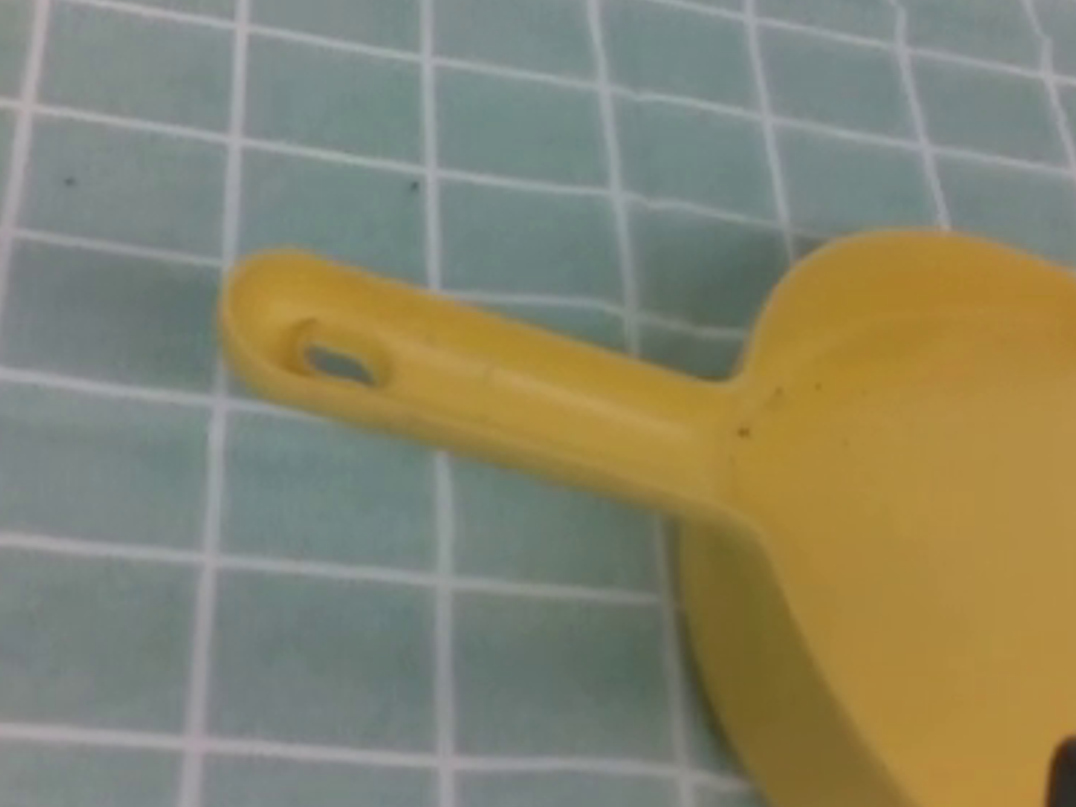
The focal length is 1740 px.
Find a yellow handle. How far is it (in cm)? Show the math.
Pixel: (328, 339)
Endpoints: (457, 450), (495, 316)
Apparent size = sqrt((495 - 457)**2 + (450 - 316)**2) = 139 px
Real size ~ 2.8 cm
Distance = focal length * real size / apparent size = 1740 * 2.8 / 139 = 35.1 cm
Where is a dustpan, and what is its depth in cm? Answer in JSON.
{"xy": [964, 545], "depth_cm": 42.0}
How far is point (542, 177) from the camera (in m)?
0.467
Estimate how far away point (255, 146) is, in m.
0.446
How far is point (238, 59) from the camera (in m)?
0.463
